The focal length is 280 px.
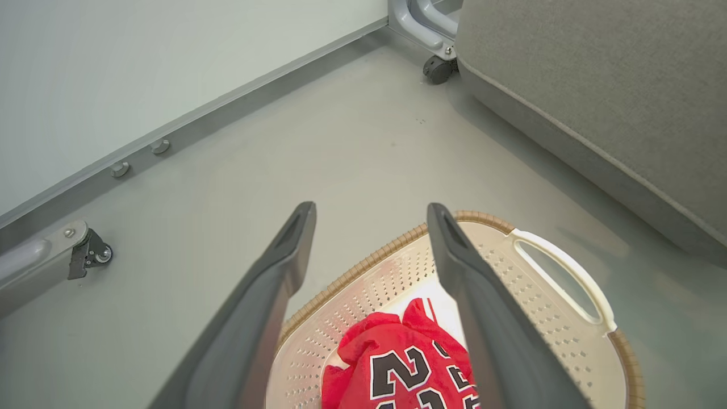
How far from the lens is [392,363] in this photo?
0.906 feet

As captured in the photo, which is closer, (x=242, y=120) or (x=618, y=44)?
(x=618, y=44)

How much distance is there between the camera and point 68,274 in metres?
0.397

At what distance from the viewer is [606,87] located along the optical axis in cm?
30.8

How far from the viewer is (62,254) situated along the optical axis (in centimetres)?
37.9

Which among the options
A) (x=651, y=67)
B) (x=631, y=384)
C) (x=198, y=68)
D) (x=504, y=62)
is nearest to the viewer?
(x=631, y=384)

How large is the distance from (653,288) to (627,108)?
252 mm

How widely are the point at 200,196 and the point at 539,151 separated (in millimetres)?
605

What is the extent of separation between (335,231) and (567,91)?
1.205 ft

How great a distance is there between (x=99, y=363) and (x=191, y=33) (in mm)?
493

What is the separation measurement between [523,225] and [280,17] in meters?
0.533

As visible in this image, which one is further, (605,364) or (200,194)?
(200,194)

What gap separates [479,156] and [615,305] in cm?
28.7

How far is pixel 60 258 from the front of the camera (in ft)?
1.283

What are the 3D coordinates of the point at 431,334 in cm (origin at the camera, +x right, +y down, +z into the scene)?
(7.7, 15.5, 31.2)

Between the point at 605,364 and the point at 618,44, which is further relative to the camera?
the point at 618,44

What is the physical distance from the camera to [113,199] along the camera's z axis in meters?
0.501

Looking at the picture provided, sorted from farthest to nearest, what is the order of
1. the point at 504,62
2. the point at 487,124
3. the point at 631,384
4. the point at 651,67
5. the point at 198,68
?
the point at 487,124 → the point at 198,68 → the point at 504,62 → the point at 651,67 → the point at 631,384

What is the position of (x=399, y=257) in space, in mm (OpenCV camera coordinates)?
(38, 64, 299)

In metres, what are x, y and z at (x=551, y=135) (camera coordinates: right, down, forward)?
(0.279, -0.091, 0.410)

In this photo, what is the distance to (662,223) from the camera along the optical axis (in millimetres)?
352

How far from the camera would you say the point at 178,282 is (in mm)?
413

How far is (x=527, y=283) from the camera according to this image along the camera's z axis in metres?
0.271
